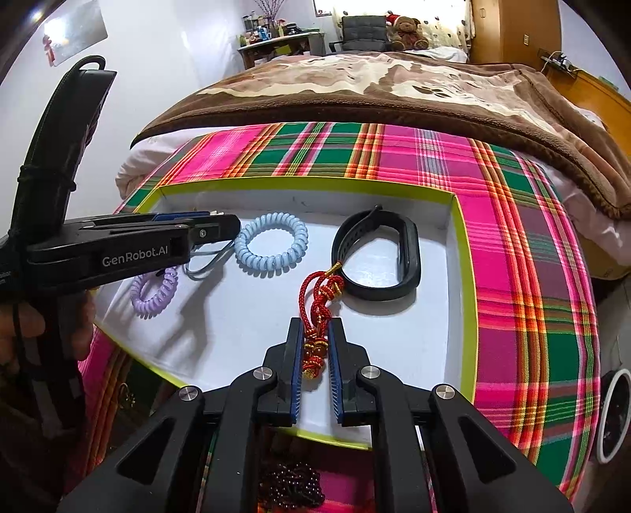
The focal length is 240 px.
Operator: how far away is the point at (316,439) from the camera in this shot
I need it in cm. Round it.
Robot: 8
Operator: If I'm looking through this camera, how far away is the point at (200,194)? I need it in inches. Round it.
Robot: 8
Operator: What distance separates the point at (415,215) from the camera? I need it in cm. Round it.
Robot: 16
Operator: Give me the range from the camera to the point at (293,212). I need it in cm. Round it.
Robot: 19
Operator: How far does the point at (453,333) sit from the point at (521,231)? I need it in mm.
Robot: 127
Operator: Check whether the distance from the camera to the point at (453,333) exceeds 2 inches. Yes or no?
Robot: Yes.
